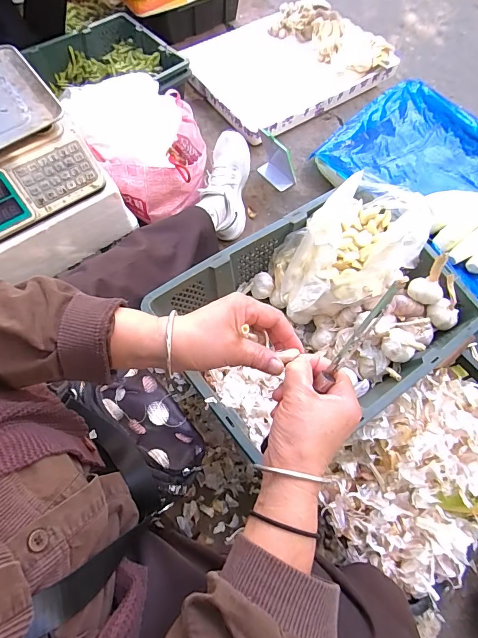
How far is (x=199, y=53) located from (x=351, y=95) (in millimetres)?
538

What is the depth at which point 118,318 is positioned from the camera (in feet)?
1.00

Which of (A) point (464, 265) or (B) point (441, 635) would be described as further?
(A) point (464, 265)

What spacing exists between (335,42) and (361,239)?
0.95m

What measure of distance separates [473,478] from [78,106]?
104.2 cm

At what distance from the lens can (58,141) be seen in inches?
25.00

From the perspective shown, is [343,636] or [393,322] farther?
[393,322]

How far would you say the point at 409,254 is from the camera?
580 millimetres

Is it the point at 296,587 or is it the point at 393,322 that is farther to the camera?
the point at 393,322

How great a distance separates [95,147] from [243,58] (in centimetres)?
80.6

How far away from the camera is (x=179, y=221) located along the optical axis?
2.519 feet

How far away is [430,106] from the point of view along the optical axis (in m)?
1.10

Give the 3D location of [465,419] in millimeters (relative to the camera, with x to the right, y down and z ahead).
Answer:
(383, 170, 616)

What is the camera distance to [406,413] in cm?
58.9

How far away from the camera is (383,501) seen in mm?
573

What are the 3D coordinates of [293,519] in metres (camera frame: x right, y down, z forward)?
(0.038, 0.142, 0.259)

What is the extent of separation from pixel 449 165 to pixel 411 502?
3.110 ft

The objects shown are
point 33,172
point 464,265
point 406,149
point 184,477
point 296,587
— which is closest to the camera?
point 296,587

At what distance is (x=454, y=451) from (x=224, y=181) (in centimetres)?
71.9

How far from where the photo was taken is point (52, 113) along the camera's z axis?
640 mm

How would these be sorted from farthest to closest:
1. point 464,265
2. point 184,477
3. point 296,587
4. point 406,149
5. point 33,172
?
point 406,149, point 464,265, point 33,172, point 184,477, point 296,587

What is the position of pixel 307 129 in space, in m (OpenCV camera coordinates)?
(0.216, -0.601, 1.157)

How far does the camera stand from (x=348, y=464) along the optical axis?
58.9cm
